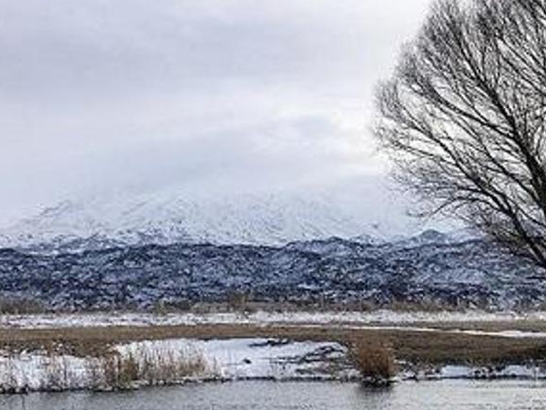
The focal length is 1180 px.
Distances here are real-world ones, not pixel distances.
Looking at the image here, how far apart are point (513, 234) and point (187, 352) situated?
10158mm

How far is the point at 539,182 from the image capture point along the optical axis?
34290 mm

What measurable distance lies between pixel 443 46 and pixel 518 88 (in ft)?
8.68

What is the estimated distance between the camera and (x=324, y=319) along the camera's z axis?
6938 centimetres

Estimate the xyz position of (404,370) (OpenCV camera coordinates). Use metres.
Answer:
(3.59, 4.52, 32.34)

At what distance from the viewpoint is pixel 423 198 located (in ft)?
118

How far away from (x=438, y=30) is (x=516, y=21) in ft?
7.86

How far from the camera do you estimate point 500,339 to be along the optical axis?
4209cm

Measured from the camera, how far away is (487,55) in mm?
34457

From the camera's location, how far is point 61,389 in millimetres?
28511

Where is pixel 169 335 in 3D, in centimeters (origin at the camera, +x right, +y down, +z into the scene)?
(-402, 509, 4587)

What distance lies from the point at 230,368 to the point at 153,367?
3248mm

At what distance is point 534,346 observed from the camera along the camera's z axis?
3686cm

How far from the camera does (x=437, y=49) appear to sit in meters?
35.3

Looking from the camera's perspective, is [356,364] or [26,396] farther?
[356,364]

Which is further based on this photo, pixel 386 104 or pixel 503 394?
pixel 386 104

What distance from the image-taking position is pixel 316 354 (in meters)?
35.8

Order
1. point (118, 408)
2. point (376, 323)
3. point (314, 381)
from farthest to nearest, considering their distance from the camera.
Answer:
point (376, 323), point (314, 381), point (118, 408)

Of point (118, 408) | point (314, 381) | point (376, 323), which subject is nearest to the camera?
point (118, 408)

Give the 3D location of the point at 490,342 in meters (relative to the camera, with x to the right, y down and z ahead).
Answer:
(7.35, 4.63, 40.07)

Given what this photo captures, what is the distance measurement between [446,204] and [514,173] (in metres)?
2.25

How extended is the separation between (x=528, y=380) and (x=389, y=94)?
10.2 metres

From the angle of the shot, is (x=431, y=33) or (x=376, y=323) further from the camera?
(x=376, y=323)
